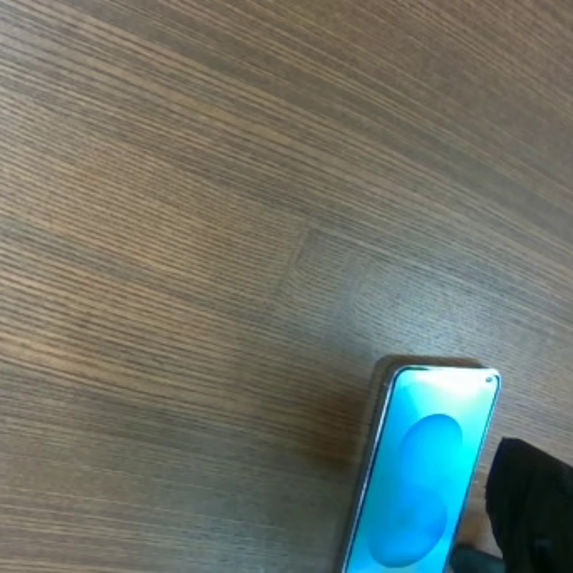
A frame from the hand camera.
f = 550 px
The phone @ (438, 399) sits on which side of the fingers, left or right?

right

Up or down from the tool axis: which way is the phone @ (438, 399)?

down

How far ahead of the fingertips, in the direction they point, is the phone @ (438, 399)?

6.3in

